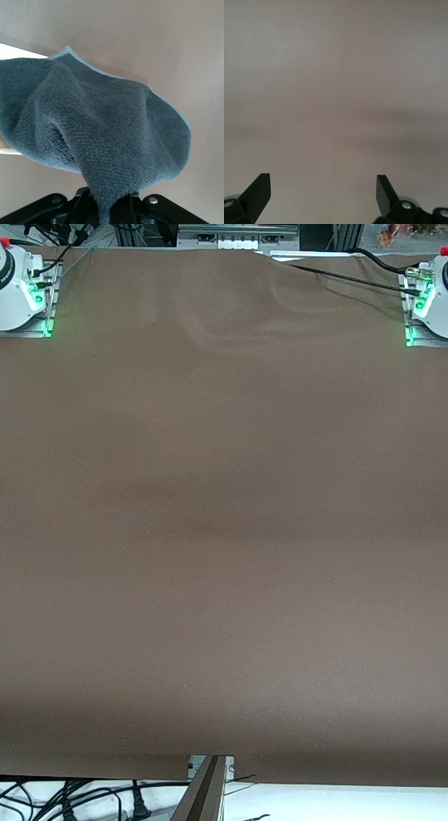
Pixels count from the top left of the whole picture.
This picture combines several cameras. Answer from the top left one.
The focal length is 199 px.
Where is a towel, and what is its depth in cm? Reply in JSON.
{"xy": [96, 132], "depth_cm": 11.3}
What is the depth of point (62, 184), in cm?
30.2
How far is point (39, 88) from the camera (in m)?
0.133
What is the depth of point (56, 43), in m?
0.256
